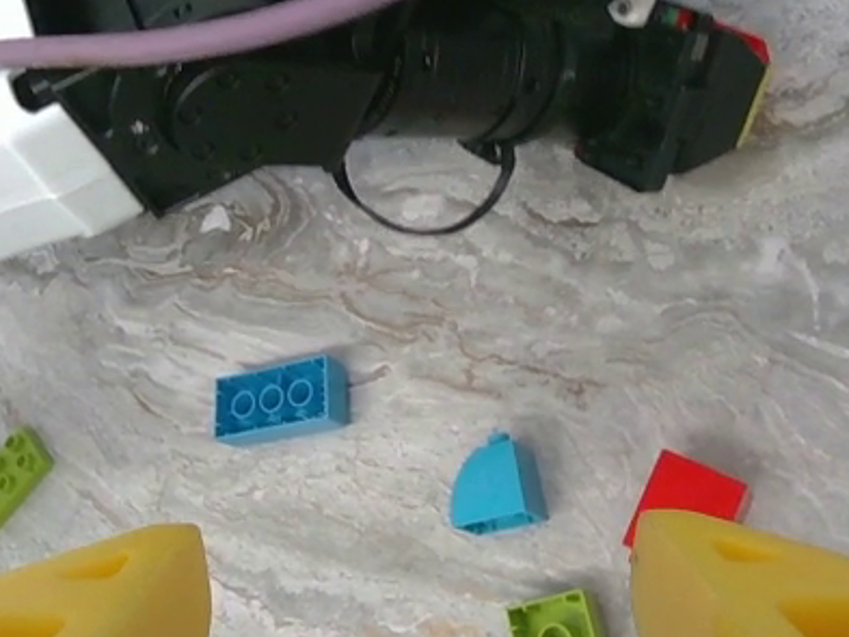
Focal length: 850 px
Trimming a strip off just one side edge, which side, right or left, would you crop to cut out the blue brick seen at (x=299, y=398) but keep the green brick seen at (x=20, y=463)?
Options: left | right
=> right
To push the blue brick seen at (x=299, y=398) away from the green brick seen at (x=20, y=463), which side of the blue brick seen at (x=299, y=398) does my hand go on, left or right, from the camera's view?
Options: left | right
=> left
